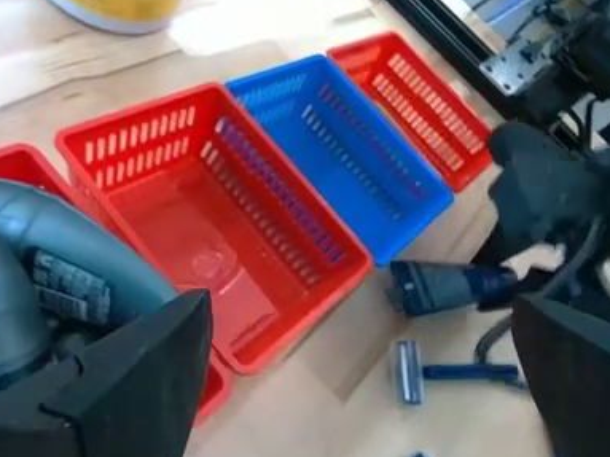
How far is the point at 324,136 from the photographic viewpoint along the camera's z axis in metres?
0.42

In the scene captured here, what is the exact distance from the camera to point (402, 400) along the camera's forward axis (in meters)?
0.33

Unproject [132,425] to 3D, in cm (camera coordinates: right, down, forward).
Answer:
(-2.4, 2.8, 7.3)

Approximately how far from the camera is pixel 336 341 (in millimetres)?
333

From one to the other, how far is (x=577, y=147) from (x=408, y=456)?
45.5 cm

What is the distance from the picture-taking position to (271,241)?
1.099 ft

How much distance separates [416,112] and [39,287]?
1.243ft

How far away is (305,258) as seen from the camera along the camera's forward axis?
1.069ft

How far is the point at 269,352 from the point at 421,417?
0.15 meters

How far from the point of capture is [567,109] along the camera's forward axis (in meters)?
0.58

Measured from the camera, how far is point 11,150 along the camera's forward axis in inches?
9.13

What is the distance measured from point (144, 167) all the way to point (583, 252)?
0.27m

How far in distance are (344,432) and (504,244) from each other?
0.19m

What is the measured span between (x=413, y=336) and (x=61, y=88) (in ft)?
0.95

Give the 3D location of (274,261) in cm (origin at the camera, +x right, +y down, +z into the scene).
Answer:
(-1.9, 2.1, 33.4)

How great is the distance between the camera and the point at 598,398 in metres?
0.08

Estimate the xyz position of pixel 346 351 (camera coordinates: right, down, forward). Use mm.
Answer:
(27, 79, 333)

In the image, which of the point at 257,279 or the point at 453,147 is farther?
the point at 453,147

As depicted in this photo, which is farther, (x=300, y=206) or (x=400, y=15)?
(x=400, y=15)

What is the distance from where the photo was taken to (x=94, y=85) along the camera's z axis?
345 millimetres

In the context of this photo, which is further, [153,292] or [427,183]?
[427,183]

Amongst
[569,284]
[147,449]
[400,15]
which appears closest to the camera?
[147,449]

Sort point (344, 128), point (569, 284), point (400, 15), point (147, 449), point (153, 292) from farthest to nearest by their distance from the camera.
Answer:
point (400, 15), point (344, 128), point (569, 284), point (153, 292), point (147, 449)
